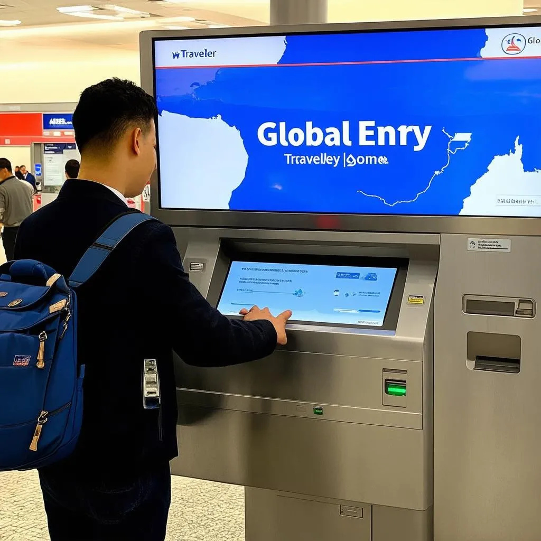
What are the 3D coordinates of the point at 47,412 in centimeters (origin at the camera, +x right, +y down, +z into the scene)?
(-50, 32, 166)

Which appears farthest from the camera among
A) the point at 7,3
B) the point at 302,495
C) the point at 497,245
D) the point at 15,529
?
the point at 7,3

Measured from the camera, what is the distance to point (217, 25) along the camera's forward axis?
10.3 m

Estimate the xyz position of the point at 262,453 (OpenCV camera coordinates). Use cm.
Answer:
(-2, 57, 231)

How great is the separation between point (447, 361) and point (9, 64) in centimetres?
1400

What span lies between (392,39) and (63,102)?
10.9 meters

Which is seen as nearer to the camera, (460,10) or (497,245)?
(497,245)

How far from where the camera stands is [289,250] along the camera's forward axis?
239 centimetres

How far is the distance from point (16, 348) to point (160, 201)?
3.05ft

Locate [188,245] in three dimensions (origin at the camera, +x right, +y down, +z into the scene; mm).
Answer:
(-271, -83, 2453)

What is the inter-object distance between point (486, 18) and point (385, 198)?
565 millimetres

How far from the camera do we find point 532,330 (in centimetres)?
204

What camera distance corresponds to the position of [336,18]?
382 inches

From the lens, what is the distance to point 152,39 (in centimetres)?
234

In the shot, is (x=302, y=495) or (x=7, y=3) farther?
(x=7, y=3)

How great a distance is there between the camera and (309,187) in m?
2.27

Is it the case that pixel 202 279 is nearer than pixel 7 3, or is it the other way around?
pixel 202 279

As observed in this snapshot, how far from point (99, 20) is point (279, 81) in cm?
827

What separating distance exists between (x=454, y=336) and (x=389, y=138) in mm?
605

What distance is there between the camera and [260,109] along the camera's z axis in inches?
89.7

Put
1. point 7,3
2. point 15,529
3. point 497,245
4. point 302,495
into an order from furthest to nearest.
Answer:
point 7,3 > point 15,529 > point 302,495 > point 497,245

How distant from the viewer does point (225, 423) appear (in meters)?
2.34

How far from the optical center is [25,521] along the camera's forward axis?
131 inches
